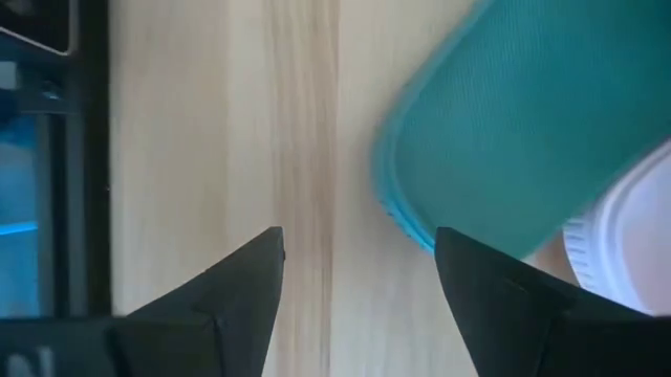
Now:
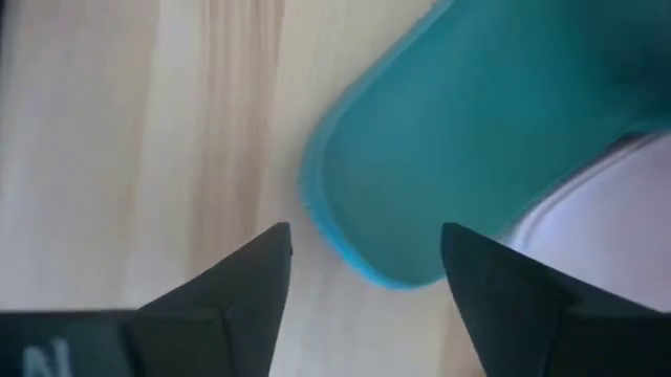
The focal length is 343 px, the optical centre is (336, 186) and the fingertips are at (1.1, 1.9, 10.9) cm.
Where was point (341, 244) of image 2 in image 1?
[420, 234]
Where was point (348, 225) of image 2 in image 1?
[422, 215]
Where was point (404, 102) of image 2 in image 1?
[465, 89]
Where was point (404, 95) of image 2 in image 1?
[465, 82]
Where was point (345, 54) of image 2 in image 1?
[401, 51]
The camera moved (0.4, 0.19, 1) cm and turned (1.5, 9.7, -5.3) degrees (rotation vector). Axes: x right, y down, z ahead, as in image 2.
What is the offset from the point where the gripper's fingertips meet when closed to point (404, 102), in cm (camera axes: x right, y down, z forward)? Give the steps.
In image 1: (465, 89)
Lens distortion: small
Without the rotation = (465, 89) rotated by (-1.5, -9.7, 5.3) degrees = (409, 112)
Parallax in y = 112 - 102 = 10 px
Pixels from centre = 112 - 186 = -74 px
Depth = (focal length * move down - pixels from centre * move ahead) / parallax = (343 * 0.19 - (-74) * 1) / 10 = (65.17 - (-74)) / 10 = 139.17 / 10 = 13.9 cm
Right of the camera = (x - centre x) * depth / focal length = (404 - 336) * 13.9 / 343 = 2.8 cm
Down from the camera = (y - centre y) * depth / focal length = (102 - 186) * 13.9 / 343 = -3.4 cm
Offset = (right, down, depth) - fingertips = (2.8, -3.4, 13.9) - (1.1, 1.9, 10.9) = (1.7, -5.3, 3.0) cm
Between the fingers? no
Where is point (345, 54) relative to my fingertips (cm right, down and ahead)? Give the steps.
In image 1: (401, 51)
Lens distortion: small, but the shift is too small to rely on once the turn is undone
Depth ~ 14.8 cm
Right of the camera = (x - centre x) * depth / focal length = (345 - 336) * 14.8 / 343 = 0.4 cm
Down from the camera = (y - centre y) * depth / focal length = (54 - 186) * 14.8 / 343 = -5.7 cm
Offset = (right, down, depth) - fingertips = (0.4, -5.7, 14.8) - (1.1, 1.9, 10.9) = (-0.7, -7.6, 3.9) cm
Between the fingers? no
